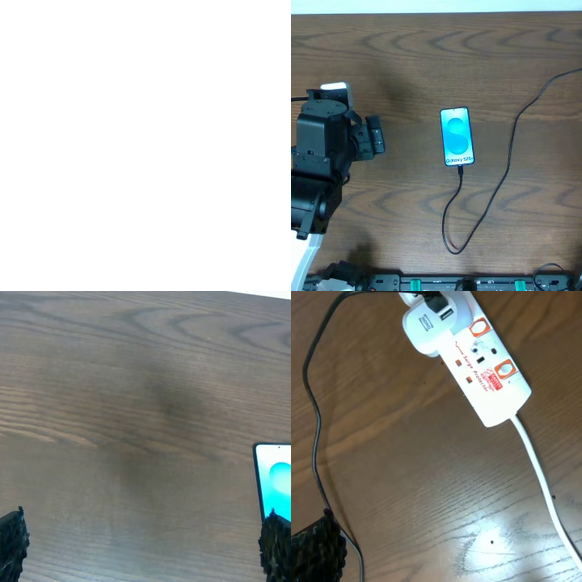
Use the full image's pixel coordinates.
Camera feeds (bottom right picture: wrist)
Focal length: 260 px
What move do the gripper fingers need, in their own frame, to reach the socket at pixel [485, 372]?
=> 0.024 metres to the right, 0.015 metres up and 0.220 metres forward in the gripper frame.
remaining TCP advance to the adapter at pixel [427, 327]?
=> Approximately 0.208 metres.
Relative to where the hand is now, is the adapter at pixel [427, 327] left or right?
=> From what I can see, left.
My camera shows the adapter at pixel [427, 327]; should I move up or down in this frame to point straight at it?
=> It's up.
